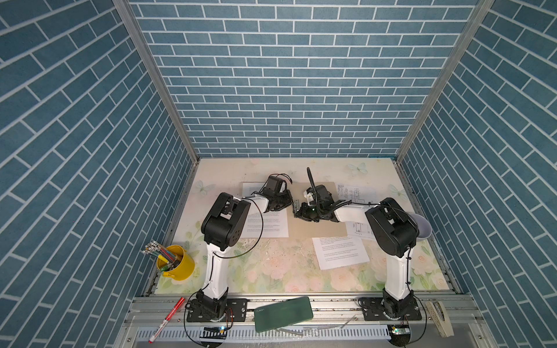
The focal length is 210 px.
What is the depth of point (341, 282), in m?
0.820
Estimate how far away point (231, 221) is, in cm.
56.5
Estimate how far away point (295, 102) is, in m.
1.005
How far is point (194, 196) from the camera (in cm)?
108.7
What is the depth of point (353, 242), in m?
0.920
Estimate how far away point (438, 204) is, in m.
0.956
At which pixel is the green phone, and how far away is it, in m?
(293, 311), 0.736 m
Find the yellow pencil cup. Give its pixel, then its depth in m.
(174, 263), 0.732 m
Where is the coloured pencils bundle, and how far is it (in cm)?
(166, 259), 75.6 cm
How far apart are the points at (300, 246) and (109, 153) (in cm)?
75.5
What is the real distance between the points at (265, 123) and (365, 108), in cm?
49.7
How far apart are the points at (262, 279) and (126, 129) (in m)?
0.734
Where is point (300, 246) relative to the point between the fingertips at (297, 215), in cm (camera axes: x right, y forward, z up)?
1.3, -8.6, -11.8
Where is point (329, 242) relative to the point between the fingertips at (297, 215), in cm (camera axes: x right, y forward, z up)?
13.9, -7.2, -10.2
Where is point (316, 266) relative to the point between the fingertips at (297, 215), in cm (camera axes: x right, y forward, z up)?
7.3, -13.8, -17.8
